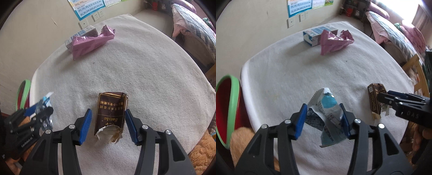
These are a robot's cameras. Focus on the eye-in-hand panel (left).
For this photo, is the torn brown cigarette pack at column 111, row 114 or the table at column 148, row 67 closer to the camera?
torn brown cigarette pack
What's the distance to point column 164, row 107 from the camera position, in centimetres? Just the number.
12.9
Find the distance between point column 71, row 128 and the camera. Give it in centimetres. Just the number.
7.3
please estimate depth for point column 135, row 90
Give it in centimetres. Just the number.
15.4
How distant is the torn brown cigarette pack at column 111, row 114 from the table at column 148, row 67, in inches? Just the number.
5.0
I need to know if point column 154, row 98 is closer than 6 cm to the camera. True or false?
False
